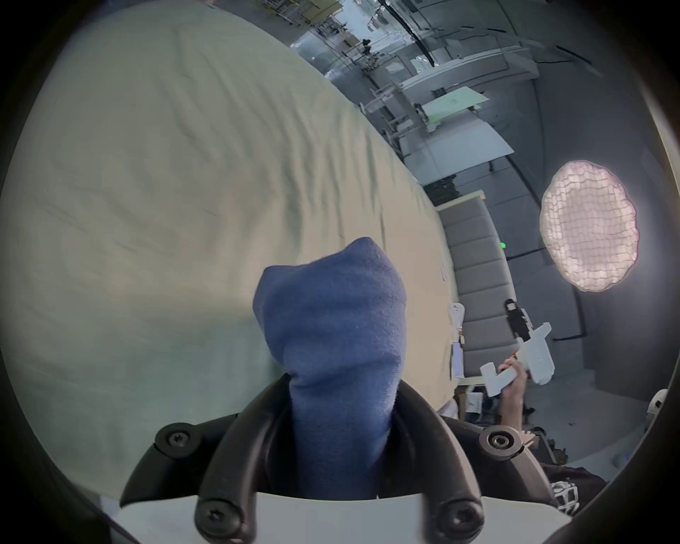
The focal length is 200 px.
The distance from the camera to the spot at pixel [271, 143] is 26.1 centimetres.
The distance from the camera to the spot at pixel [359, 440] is 5.6 centimetres.
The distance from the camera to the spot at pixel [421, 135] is 316.4 centimetres.
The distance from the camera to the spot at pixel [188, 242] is 15.2 centimetres.
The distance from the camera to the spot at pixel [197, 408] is 11.8 centimetres.
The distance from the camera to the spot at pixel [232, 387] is 15.0 centimetres.
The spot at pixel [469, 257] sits 107.7 centimetres from the camera.
